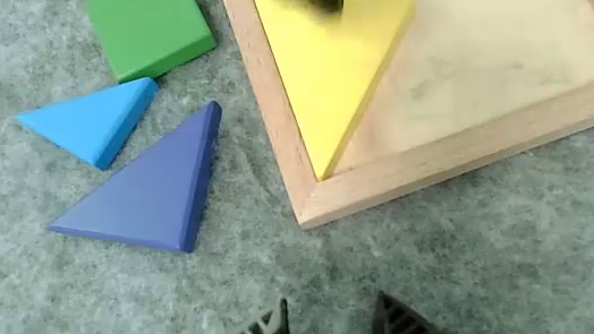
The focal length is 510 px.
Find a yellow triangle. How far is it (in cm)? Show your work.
Position in the image: (327, 63)
Opposite edges: (280, 75), (403, 33)
Size in pixels = √((403 - 280)² + (75 - 33)²) = 130 px
Real size ≈ 3.7 cm
Distance from the camera = focal length · real size / size in pixels = 510 · 3.7 / 130 = 14.5 cm
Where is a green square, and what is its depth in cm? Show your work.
Position in the image: (149, 19)
Opposite edges: (101, 47), (197, 1)
Size in pixels = √((197 - 101)² + (47 - 1)²) = 106 px
Real size ≈ 3.4 cm
Distance from the camera = focal length · real size / size in pixels = 510 · 3.4 / 106 = 16.4 cm
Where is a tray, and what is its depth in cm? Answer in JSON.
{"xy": [491, 140], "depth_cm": 13.8}
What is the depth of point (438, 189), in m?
0.15
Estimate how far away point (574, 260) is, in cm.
13.7
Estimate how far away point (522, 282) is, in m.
0.14
